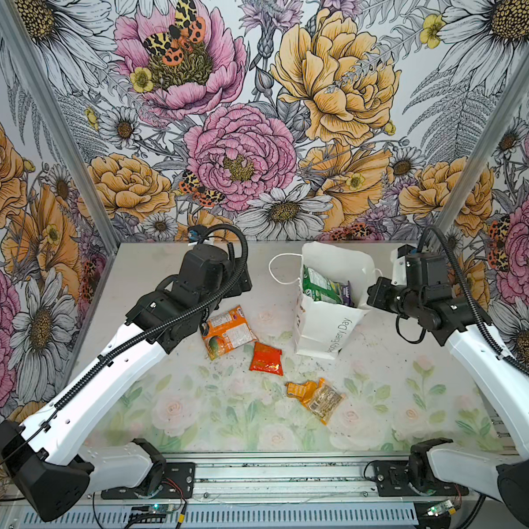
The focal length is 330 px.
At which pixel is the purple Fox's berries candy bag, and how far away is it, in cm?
(348, 301), 91.5 cm
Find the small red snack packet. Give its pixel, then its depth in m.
(264, 358), 0.923 m
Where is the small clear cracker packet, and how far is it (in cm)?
(325, 400), 85.7 cm
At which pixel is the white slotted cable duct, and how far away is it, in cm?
(400, 514), 72.2 cm
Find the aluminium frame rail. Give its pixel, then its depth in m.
(223, 477), 0.769 m
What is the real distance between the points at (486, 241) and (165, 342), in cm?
98.3
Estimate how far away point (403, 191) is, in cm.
110.9
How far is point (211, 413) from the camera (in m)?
0.847
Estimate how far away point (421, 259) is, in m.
0.593
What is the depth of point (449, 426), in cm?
84.2
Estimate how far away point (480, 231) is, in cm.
102.4
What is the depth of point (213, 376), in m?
0.908
